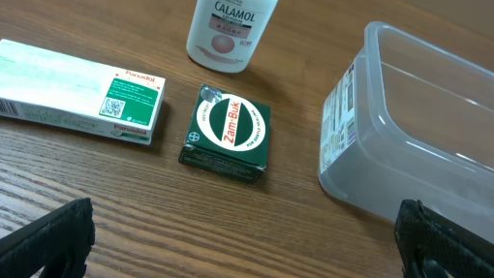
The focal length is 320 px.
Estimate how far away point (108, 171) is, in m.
0.21
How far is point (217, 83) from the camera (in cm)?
30.1
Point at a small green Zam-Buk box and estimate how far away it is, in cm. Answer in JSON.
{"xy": [228, 139], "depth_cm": 23.2}
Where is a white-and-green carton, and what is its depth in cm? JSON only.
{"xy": [31, 83], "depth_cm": 20.8}
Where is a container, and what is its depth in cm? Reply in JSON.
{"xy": [438, 132], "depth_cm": 33.3}
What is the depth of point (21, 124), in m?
0.21
